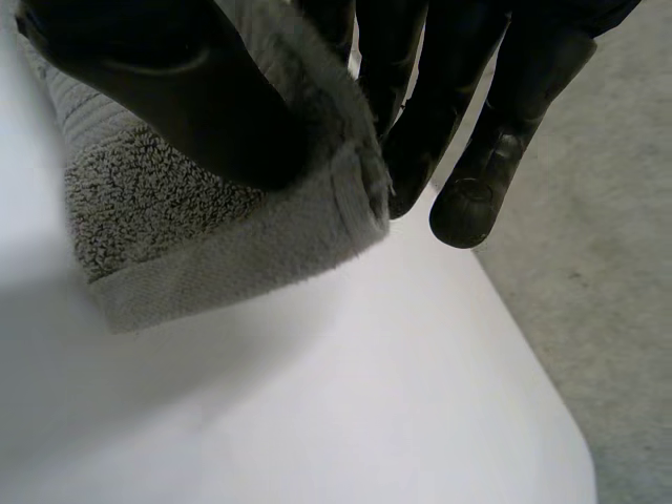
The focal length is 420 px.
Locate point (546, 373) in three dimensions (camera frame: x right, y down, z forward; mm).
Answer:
(323, 188, 620)

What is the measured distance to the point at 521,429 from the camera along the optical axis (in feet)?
1.430

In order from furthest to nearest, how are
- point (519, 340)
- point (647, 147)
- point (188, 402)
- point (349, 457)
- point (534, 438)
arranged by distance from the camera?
point (519, 340), point (647, 147), point (534, 438), point (349, 457), point (188, 402)

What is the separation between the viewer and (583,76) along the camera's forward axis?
0.538 meters

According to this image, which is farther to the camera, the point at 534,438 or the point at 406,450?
the point at 534,438

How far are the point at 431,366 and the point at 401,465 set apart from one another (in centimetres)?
10.7

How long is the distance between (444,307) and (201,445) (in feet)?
1.053

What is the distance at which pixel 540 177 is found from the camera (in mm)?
583

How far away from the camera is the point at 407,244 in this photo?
0.449 meters

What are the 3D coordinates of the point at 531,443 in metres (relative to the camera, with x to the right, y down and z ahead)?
(0.215, 0.210, 0.441)

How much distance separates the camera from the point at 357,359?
27.9cm

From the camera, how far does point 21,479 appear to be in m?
0.124

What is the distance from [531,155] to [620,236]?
0.518 feet

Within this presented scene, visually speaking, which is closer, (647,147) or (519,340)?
(647,147)

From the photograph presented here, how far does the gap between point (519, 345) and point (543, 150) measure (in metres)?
0.277

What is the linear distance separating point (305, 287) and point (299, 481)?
0.381 ft

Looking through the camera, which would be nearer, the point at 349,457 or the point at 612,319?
the point at 349,457

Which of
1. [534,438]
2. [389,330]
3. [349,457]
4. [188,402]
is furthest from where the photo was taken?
[534,438]

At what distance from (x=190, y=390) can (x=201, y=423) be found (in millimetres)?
15

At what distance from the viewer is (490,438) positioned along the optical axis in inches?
14.64

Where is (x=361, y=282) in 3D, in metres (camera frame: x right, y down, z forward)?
(0.024, 0.027, 0.332)

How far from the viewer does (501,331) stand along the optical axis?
0.552 m

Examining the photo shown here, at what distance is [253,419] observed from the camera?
0.641 ft
